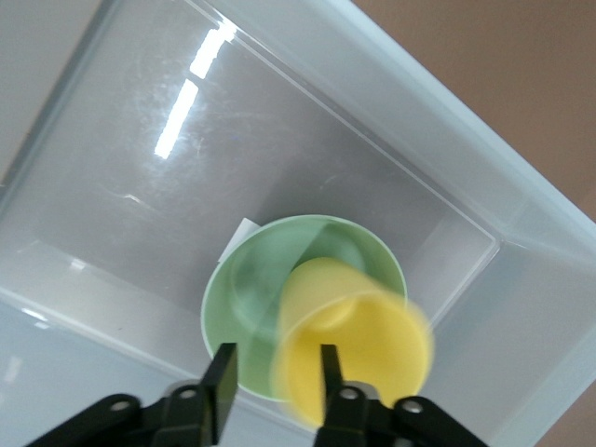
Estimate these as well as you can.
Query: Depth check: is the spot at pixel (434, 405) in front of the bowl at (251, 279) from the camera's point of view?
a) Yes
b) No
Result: a
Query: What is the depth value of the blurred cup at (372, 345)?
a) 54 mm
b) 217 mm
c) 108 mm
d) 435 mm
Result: b
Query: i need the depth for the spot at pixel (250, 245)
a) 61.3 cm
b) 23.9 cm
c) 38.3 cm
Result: b
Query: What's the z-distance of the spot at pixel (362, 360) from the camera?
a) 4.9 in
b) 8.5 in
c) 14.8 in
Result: b
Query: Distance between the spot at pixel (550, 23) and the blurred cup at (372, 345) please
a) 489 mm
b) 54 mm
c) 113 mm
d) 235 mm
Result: d
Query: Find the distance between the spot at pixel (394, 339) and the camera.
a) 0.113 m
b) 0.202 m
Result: b
